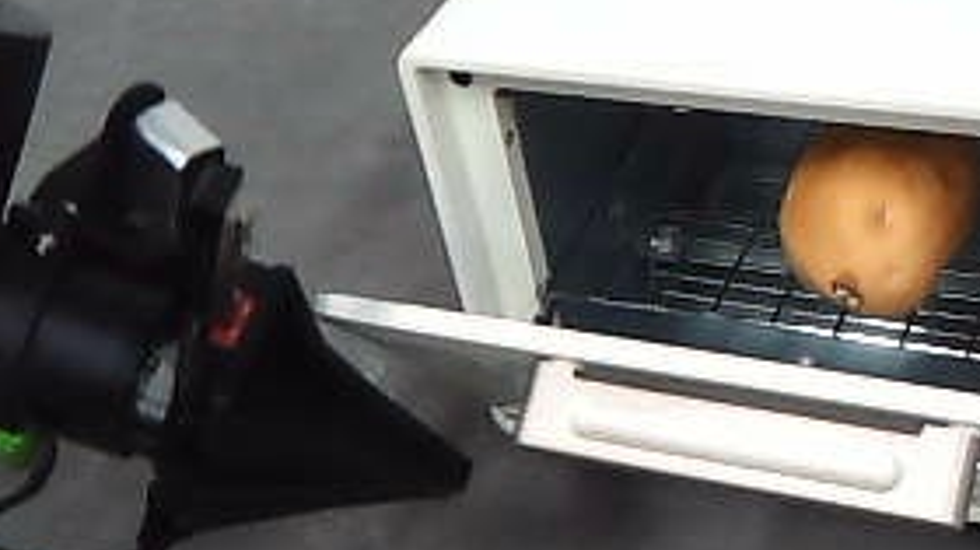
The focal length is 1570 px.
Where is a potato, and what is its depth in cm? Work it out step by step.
Position in the image: (880, 204)
Endpoints: (781, 206), (969, 233)
Size in pixels = sqrt((969 - 781)^2 + (233 - 206)^2) = 190 px
True size: about 6.2 cm
Distance = focal length * true size / size in pixels = 1570 * 6.2 / 190 = 51.2 cm
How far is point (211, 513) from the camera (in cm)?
49.9
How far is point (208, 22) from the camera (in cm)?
98.0
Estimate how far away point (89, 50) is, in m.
0.971
